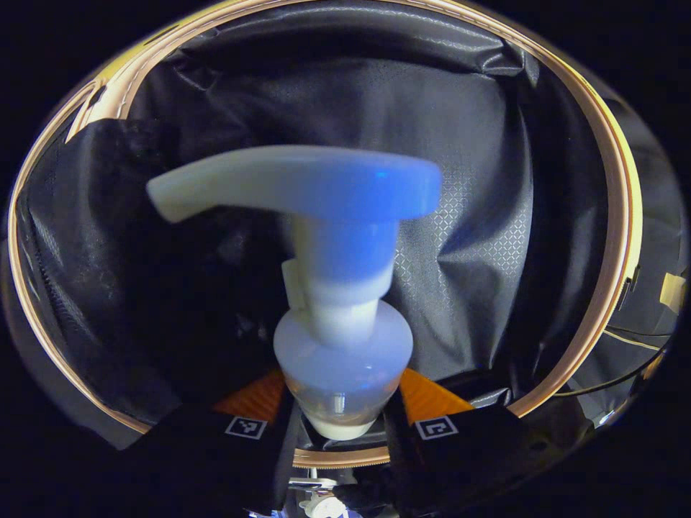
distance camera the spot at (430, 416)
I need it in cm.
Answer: 6.9 centimetres
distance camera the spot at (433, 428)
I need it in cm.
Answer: 5.9 centimetres
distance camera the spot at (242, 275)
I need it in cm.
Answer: 11.2 centimetres
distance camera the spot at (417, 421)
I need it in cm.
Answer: 6.5 centimetres
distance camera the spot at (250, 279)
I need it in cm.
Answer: 11.3 centimetres
